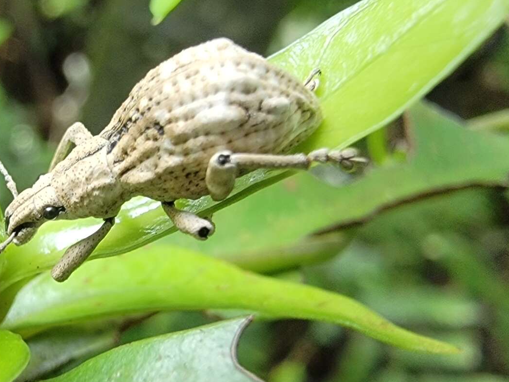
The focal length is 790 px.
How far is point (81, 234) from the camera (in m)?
0.033
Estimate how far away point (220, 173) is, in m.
0.036
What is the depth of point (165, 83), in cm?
4.0
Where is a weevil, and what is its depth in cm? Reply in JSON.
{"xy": [170, 148], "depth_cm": 4.0}
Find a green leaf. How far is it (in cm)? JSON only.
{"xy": [188, 294], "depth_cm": 3.3}
